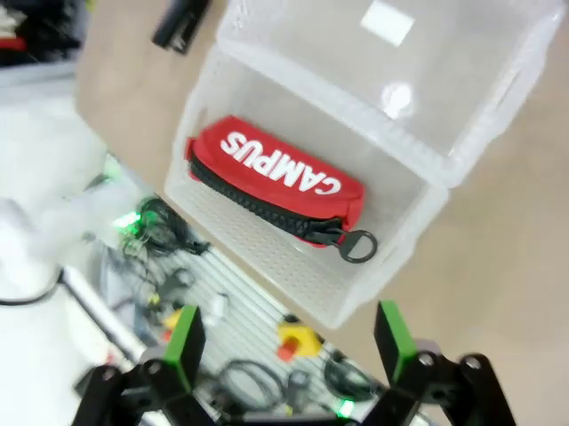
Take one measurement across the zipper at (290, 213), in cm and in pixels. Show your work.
Actual size ≈ 23.1 cm
Edge pixels: (189, 166), (373, 253)
Size in the image = √((373 − 189)² + (253 − 166)²) = 204 px
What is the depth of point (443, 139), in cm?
30.6
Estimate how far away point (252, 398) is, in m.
0.848
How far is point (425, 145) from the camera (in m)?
0.313
